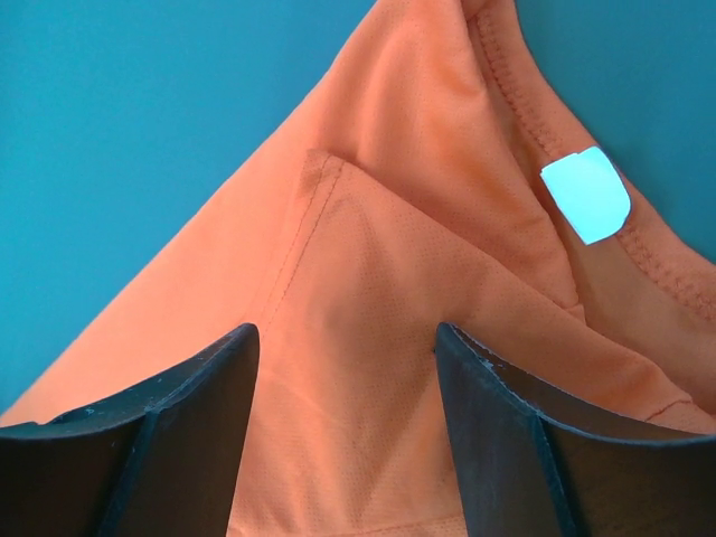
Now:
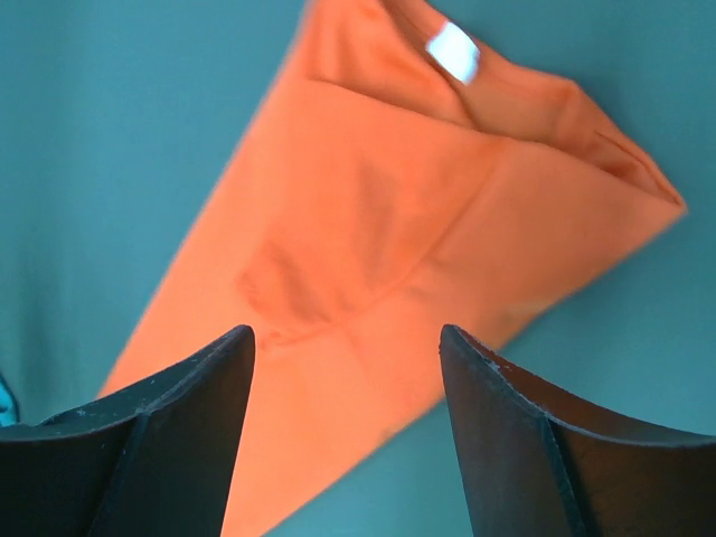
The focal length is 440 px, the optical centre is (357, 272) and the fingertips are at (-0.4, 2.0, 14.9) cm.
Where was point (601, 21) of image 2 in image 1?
out of view
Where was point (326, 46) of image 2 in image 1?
[368, 110]
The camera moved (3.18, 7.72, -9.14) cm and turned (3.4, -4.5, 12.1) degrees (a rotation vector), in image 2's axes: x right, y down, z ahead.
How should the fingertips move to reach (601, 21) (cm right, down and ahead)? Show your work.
In image 1: out of view, so can't triangulate
Estimated depth ≈ 18.4 cm
Right of the camera = (x - centre x) * depth / focal length = (601 - 357) * 18.4 / 440 = 10.2 cm
Down from the camera = (y - centre y) * depth / focal length = (21 - 272) * 18.4 / 440 = -10.5 cm
Offset = (right, down, depth) - fingertips = (10.2, -10.5, 18.4) - (-0.4, 2.0, 14.9) = (10.6, -12.5, 3.5) cm
If I closed now, would that point be between the fingertips? no
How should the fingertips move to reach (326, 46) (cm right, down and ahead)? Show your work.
In image 1: (368, 110)
Lens distortion: small
Corrected for the turn = (368, 110) rotated by (-3.4, 4.5, -12.1) degrees = (371, 136)
Parallax in y = 136 - 46 = 90 px
Pixels from centre = 136 - 272 = -136 px
Depth = (focal length * move down - pixels from centre * move ahead) / parallax = (440 * 7.72 - (-136) * (-9.14)) / 90 = (3396.8 - 1243.04) / 90 = 2153.76 / 90 = 23.9 cm
Right of the camera = (x - centre x) * depth / focal length = (326 - 357) * 23.9 / 440 = -1.7 cm
Down from the camera = (y - centre y) * depth / focal length = (46 - 272) * 23.9 / 440 = -12.3 cm
Offset = (right, down, depth) - fingertips = (-1.7, -12.3, 23.9) - (-0.4, 2.0, 14.9) = (-1.3, -14.3, 9.0) cm
If I closed now, would that point be between the fingertips? no
